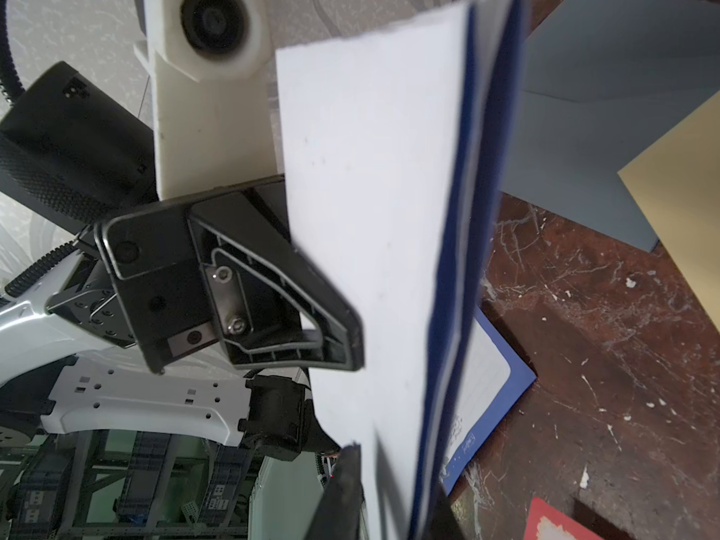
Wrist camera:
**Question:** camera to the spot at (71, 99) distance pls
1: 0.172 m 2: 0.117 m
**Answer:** 1

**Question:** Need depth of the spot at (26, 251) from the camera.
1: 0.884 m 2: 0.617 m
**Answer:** 2

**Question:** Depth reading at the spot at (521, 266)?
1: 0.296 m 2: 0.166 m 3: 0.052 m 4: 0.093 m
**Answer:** 1

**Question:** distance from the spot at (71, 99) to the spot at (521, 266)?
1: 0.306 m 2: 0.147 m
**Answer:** 1

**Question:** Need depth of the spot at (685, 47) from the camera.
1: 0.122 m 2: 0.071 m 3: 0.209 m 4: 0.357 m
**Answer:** 3

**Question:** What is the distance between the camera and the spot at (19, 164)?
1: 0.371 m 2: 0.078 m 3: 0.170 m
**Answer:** 3

